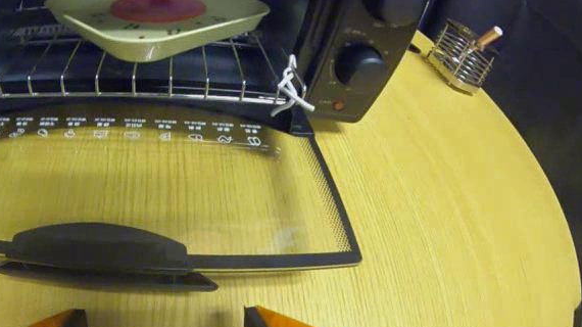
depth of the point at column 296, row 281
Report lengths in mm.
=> Approximately 197 mm.
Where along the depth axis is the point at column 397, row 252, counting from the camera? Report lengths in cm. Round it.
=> Approximately 24 cm.
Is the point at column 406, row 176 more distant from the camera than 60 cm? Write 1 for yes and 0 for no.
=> 0
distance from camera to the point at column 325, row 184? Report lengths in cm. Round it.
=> Approximately 26 cm.
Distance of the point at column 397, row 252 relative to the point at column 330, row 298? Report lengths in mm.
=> Approximately 73 mm.
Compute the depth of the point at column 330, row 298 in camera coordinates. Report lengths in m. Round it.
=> Approximately 0.20 m.
